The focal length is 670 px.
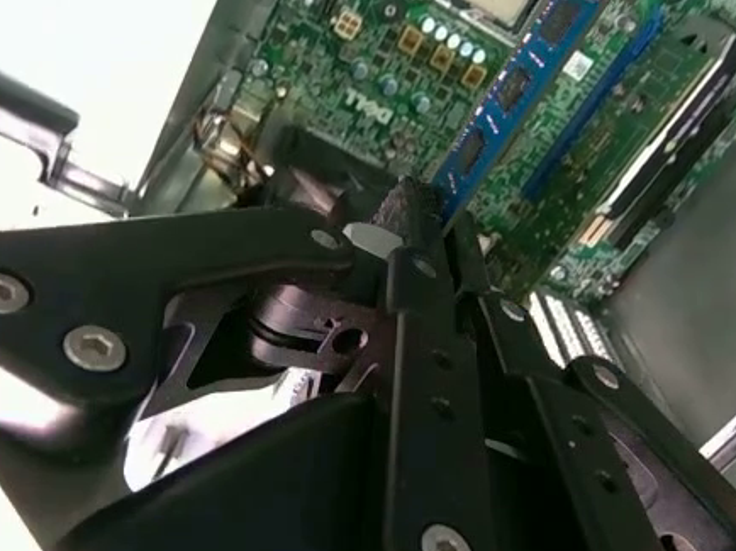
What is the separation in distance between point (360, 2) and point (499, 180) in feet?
0.387

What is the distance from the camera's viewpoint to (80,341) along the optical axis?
74 mm

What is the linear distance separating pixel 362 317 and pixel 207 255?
3.1 centimetres

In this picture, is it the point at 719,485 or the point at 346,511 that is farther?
the point at 719,485

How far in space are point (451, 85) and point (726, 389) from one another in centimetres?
19.2

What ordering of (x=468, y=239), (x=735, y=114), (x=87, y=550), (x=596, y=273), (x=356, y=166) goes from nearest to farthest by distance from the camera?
1. (x=87, y=550)
2. (x=468, y=239)
3. (x=356, y=166)
4. (x=735, y=114)
5. (x=596, y=273)

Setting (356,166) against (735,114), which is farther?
(735,114)

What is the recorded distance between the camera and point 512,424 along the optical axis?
0.103m

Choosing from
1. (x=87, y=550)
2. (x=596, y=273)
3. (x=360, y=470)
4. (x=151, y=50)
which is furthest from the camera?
(x=596, y=273)

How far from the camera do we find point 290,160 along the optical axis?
283 millimetres

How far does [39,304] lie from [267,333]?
0.041m

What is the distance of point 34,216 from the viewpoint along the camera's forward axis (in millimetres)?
207

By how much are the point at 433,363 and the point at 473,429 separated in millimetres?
12

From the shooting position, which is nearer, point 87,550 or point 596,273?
point 87,550

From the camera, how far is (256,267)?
0.331 feet

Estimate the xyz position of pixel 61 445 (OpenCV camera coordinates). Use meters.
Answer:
(-0.032, 0.018, 0.072)

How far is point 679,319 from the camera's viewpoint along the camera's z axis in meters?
0.343

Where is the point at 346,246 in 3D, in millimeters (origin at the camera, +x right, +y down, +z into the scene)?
(-4, -5, 119)

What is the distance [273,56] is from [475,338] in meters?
0.251

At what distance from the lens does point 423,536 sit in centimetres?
6.7

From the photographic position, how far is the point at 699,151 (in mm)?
348

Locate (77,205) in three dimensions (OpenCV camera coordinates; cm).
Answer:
(-8.8, -2.1, 20.5)

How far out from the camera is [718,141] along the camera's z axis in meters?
0.351
